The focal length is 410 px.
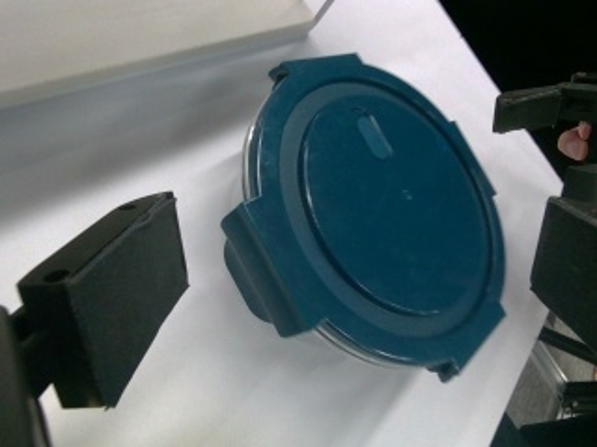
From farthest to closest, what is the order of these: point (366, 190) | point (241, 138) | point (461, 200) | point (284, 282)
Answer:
point (241, 138), point (461, 200), point (366, 190), point (284, 282)

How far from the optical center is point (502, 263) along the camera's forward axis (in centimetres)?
20.1

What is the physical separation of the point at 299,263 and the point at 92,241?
3.02 inches

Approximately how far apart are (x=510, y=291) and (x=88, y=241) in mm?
324

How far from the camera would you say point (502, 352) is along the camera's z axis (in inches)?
11.22

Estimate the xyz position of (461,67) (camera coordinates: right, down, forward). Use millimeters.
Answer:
(172, -164, 410)

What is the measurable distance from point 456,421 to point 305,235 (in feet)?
0.586

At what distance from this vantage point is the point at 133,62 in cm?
20.4

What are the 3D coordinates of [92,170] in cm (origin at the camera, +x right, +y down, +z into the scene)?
(-9.3, -2.4, 19.1)

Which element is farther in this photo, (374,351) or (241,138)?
(241,138)

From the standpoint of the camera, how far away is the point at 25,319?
0.065m

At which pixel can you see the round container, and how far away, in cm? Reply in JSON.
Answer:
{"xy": [385, 211], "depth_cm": 17.0}

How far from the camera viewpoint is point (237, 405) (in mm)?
184

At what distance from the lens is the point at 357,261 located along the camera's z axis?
0.501 ft

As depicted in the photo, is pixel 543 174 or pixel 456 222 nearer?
pixel 456 222

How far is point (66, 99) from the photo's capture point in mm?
196

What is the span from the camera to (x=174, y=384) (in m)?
0.175

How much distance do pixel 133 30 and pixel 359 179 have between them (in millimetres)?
140
